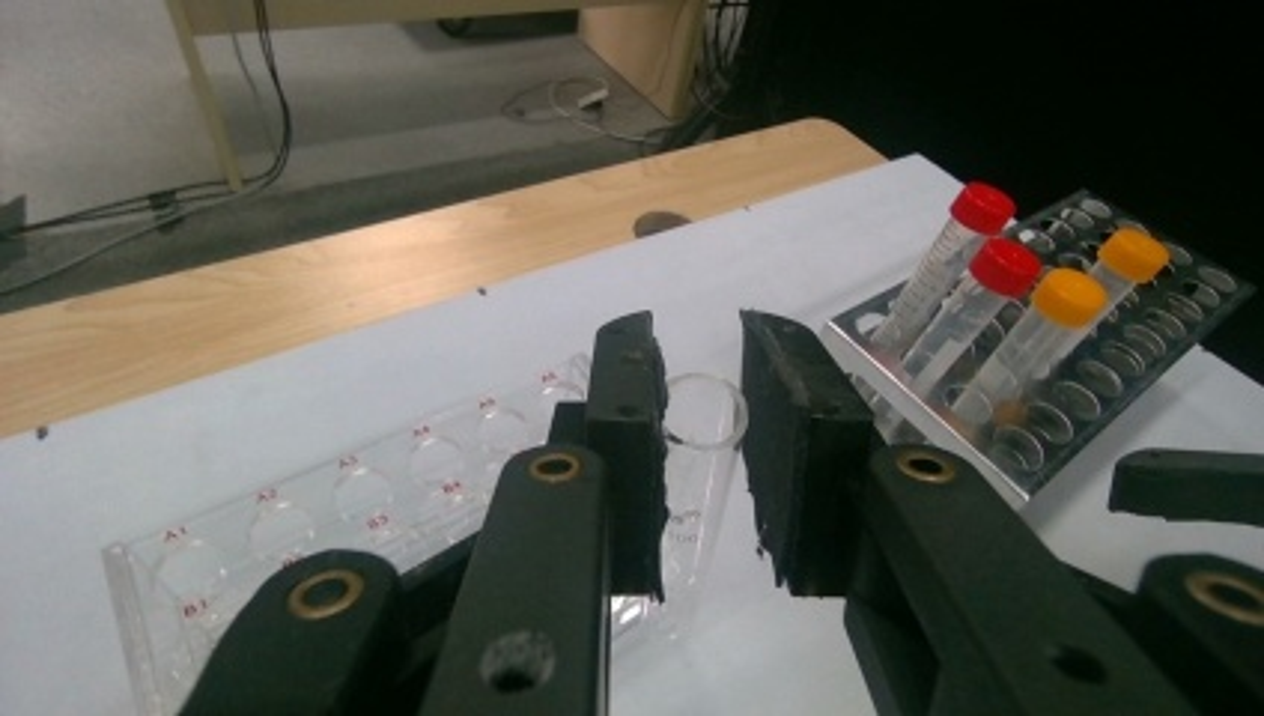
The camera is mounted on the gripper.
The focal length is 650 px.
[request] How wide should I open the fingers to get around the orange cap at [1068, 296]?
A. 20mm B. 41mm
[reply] A.
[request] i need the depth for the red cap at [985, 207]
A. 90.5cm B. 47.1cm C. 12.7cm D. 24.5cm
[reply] D.
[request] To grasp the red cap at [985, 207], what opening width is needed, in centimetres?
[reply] 2.0cm
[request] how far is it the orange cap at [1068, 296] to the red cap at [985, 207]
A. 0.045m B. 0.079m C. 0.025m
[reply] A.
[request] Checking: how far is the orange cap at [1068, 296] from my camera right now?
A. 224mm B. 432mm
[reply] A.
